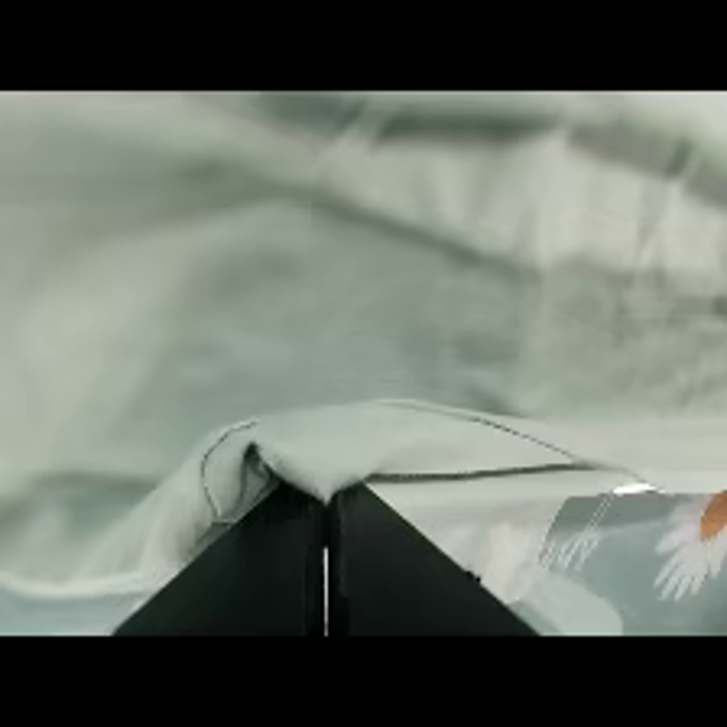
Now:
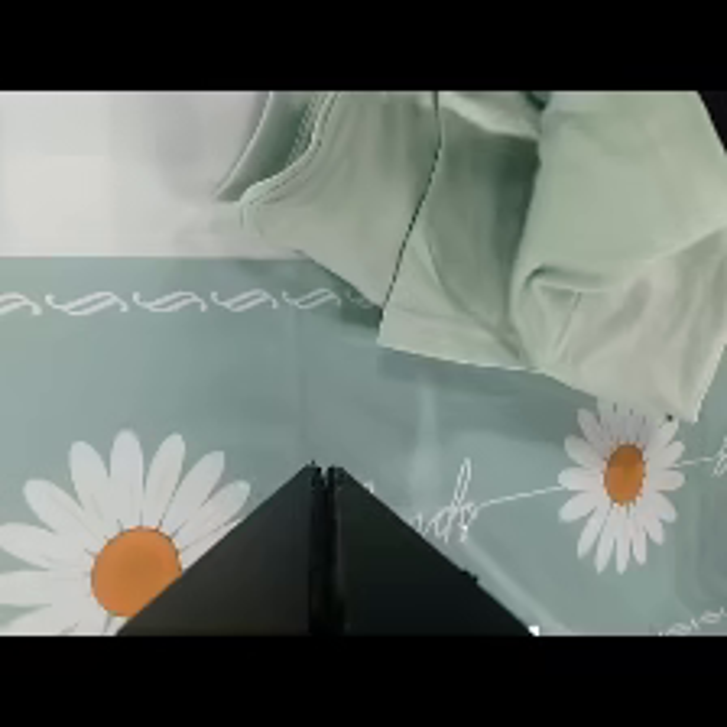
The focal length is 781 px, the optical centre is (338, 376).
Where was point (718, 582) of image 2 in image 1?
out of view
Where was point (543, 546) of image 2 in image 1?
[634, 579]
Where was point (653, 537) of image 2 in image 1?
[716, 573]
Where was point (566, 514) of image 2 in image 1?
[663, 549]
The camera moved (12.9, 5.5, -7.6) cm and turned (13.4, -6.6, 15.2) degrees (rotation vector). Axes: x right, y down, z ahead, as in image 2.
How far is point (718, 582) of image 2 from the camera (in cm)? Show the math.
In image 1: out of view, so can't triangulate
Depth by eye ≈ 54.8 cm
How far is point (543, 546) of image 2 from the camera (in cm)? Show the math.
In image 1: (634, 579)
Lens distortion: small
Without the rotation = (634, 579) rotated by (-13.4, 6.6, -15.2) degrees = (849, 693)
Shift in x = 849 - 543 = 306 px
Pixels from centre = 849 - 338 = 511 px
Depth = (focal length × move right - pixels from centre × move ahead) / shift = (781 × 12.9 - 511 × (-7.6)) / 306 = (10074.9 - (-3883.6)) / 306 = 13958.5 / 306 = 45.6 cm
